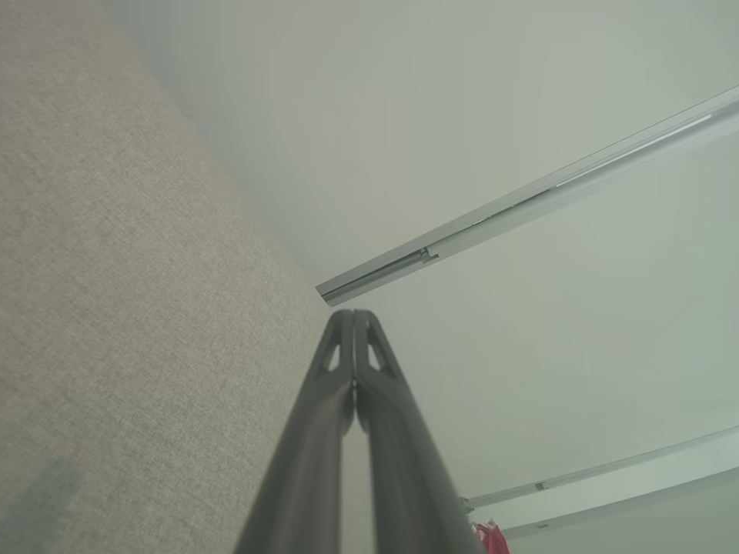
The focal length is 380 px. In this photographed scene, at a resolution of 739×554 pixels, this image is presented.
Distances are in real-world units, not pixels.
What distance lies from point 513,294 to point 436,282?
0.159 m

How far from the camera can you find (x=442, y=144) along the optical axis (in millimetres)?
638

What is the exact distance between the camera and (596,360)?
90.1cm

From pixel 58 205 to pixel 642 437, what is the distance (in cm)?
136.8

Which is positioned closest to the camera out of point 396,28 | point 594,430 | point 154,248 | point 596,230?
point 154,248

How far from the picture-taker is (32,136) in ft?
0.570

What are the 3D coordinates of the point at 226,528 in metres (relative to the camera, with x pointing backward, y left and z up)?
(-0.187, 0.071, -0.125)

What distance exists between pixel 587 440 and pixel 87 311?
50.03 inches

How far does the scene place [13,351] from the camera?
13.3cm

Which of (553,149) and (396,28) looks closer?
(396,28)

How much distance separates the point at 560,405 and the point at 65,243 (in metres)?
1.110

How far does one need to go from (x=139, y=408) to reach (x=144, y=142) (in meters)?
0.180

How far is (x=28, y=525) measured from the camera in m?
0.118

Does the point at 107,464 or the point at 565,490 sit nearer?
the point at 107,464

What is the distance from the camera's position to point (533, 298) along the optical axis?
809 millimetres

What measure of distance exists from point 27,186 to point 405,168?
56.2cm

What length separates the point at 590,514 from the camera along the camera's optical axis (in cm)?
110.8

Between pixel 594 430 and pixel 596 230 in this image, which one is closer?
pixel 596 230

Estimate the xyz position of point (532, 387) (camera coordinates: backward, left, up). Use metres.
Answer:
(-0.970, -0.406, -0.278)

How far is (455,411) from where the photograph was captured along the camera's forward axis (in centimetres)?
103.2

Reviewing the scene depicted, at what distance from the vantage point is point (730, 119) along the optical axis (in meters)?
0.580

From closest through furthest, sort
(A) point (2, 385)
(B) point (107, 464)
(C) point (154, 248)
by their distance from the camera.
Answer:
(A) point (2, 385), (B) point (107, 464), (C) point (154, 248)

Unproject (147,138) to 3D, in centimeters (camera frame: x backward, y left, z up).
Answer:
(-25.8, 15.6, 9.7)
